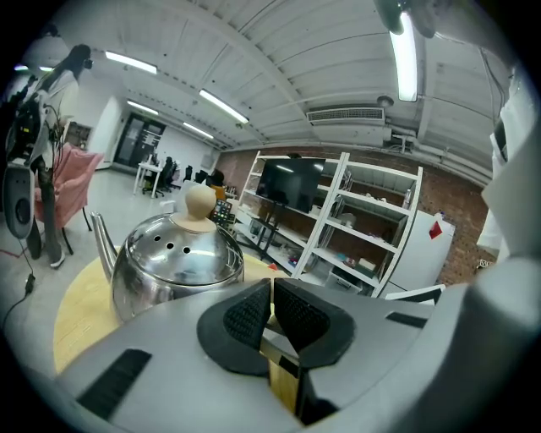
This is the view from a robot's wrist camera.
### Say which is nearer to the lens: pixel column 238, row 137 or pixel column 297, row 224.
pixel column 297, row 224

### distance from camera to pixel column 333, row 243 in metres?
approximately 2.05 m

### From the camera's point of view, how much farther is pixel column 297, row 139 than pixel column 222, row 101 in metres?
approximately 0.85 m

### In three-dimensional space, how far apart are pixel column 238, row 137 and pixel column 264, row 112 in metres?
approximately 2.41 m

